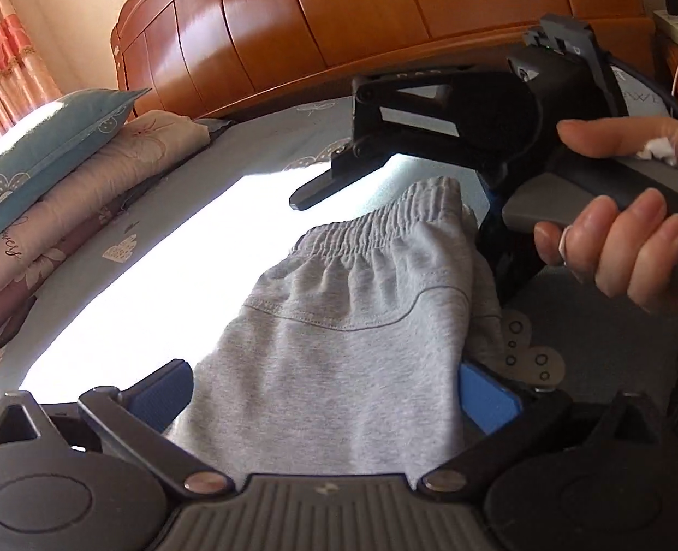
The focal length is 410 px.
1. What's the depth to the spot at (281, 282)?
11.6 inches
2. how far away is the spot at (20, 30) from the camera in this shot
58.0 inches
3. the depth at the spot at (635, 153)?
5.8 inches
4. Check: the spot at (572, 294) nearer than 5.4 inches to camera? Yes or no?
No
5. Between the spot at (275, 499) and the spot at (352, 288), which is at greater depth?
The spot at (352, 288)
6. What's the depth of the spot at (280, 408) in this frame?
8.7 inches
